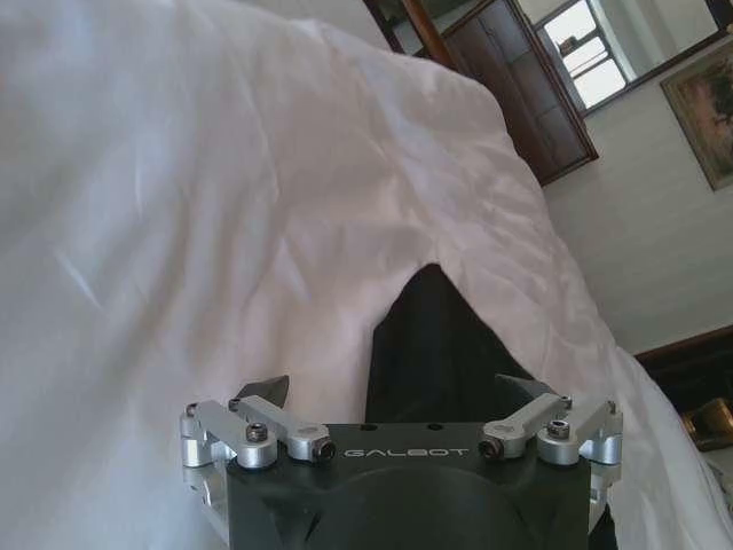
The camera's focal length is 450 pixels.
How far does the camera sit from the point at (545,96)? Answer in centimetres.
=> About 269.0cm from the camera.
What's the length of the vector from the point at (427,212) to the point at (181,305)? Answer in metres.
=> Estimated: 0.420m.
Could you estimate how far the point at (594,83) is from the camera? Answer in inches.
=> 117.2in from the camera.
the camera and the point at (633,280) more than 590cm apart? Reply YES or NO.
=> NO.
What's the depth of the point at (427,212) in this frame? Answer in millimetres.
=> The point at (427,212) sits about 566mm away.
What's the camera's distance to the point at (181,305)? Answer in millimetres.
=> Looks like 186mm.
